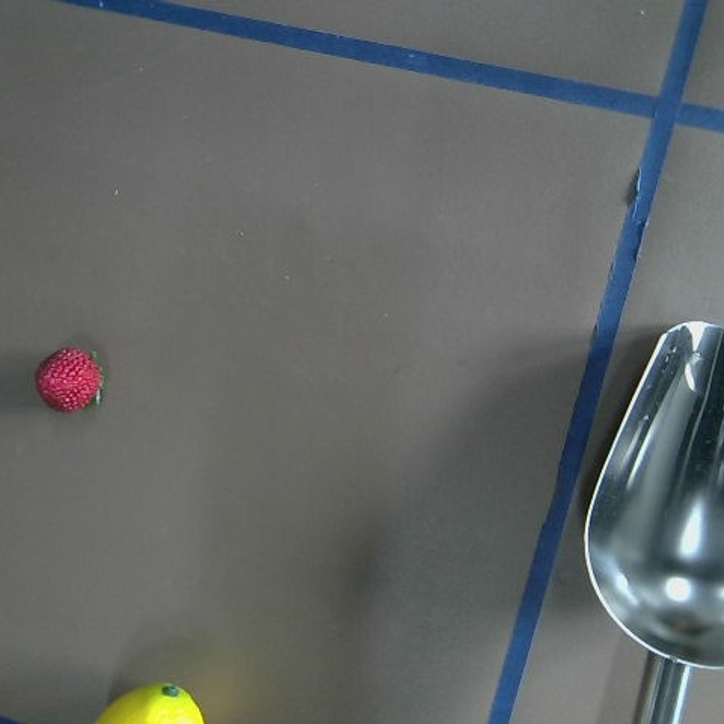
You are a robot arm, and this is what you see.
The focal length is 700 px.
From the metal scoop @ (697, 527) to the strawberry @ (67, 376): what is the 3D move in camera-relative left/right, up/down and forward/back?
Left by 28.8 centimetres, up by 6.4 centimetres and forward by 4.5 centimetres.
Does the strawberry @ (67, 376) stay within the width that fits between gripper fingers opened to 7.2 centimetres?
Yes.
